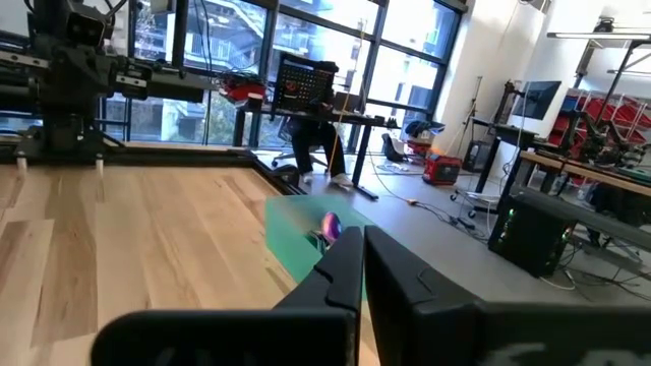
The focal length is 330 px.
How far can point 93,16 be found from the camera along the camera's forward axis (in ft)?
1.504

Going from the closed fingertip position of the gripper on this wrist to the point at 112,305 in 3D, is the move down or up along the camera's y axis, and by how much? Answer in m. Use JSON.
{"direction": "down", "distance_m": 0.100}

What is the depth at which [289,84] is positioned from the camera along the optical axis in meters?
2.340

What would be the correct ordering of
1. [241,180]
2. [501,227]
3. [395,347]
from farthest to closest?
[501,227] → [241,180] → [395,347]

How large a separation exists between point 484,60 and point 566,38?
995 mm

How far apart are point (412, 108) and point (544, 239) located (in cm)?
291.7

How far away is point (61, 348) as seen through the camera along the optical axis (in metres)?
0.264

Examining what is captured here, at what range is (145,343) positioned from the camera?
3.5cm

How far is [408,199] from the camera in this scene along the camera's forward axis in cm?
347.6

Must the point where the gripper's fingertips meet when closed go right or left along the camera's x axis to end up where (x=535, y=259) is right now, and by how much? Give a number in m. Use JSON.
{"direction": "right", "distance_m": 1.521}

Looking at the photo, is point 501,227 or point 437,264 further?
point 501,227

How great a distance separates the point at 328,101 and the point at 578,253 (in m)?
2.744

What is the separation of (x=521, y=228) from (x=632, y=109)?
6.744 feet

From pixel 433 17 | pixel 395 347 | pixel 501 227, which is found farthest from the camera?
pixel 433 17

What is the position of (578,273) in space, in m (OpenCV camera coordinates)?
(2.010, 0.741, 2.657)

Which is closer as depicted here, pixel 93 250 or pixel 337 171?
pixel 93 250

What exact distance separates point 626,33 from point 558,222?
3.137 meters

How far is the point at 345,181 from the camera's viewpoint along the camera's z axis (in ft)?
11.520

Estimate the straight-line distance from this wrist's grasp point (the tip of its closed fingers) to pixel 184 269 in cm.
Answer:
34.7

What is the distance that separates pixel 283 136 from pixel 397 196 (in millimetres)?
1435

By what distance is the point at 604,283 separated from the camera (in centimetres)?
260.2

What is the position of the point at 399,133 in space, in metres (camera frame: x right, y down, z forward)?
(1.011, -0.735, 4.914)

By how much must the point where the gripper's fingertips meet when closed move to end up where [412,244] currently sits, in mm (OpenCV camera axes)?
(608, 450, 2404)

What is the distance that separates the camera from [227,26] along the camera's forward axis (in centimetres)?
331.7

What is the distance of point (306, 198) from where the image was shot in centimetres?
51.8

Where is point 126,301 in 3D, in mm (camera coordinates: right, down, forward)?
(-204, 118, 325)
